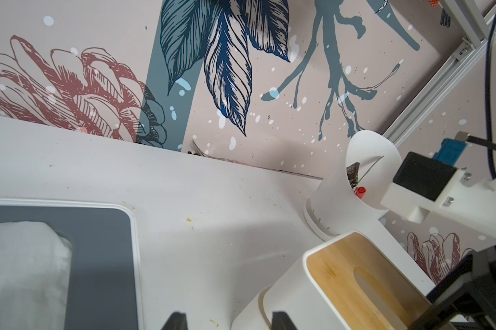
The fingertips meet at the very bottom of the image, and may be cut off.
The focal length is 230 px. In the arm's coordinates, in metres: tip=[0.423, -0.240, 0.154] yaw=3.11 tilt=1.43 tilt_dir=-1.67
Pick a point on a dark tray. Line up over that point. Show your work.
Dark tray: pixel (99, 274)
Spot straight below the gripper: below the image
Error right in the image ≈ -0.075 m
Error up in the image ≈ 0.090 m
Image right, in the arm's axes = (cos(yaw), sin(yaw)) = (cos(3.11), sin(3.11)) = (-1.000, 0.032)
Image up, in the arm's axes = (-sin(yaw), cos(yaw)) = (-0.032, -1.000)
Move = error right × image right + error up × image up = -0.075 × (-1.000, 0.032) + 0.090 × (-0.032, -1.000) = (0.072, -0.092) m
New position = tip + move = (0.423, -0.240) + (0.072, -0.092) = (0.495, -0.332) m
Length of the move = √(0.072² + (-0.092)²) = 0.117 m
Lined up before moving (within 0.02 m)? 0.117 ≥ 0.02, so no
